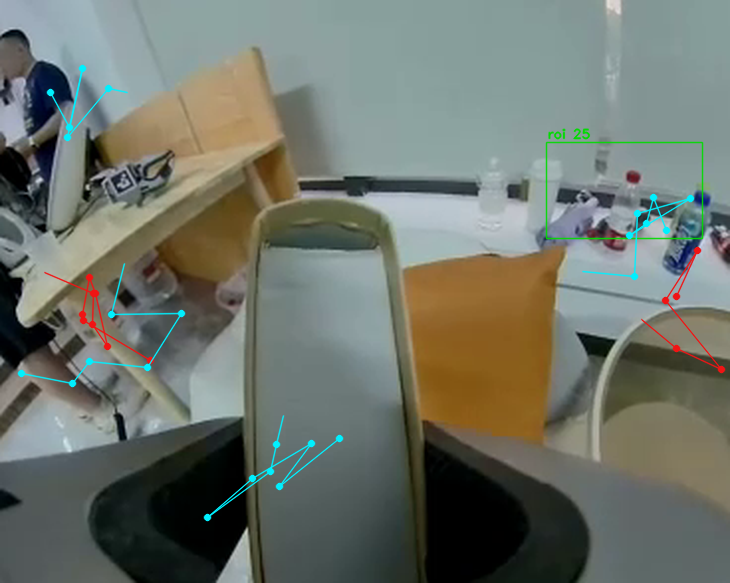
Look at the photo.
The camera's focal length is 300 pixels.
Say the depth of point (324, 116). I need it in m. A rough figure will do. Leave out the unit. 0.92
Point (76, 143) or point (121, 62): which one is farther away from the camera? point (121, 62)
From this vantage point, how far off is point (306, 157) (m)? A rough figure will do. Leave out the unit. 1.08
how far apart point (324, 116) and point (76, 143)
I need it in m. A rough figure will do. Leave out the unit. 0.81
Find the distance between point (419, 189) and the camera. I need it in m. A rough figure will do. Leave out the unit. 1.07
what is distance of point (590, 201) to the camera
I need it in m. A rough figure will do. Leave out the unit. 0.79
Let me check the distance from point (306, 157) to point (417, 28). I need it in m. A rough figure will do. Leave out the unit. 0.61
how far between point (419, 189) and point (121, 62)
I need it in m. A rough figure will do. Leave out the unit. 1.42
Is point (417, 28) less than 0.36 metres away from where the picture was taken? No.
